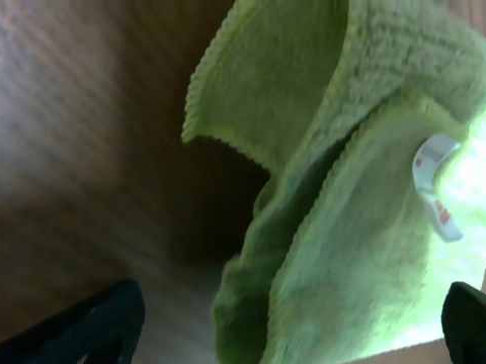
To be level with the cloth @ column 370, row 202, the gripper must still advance 0.016 m.
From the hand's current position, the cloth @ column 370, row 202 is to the right.
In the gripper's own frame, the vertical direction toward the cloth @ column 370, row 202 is up.
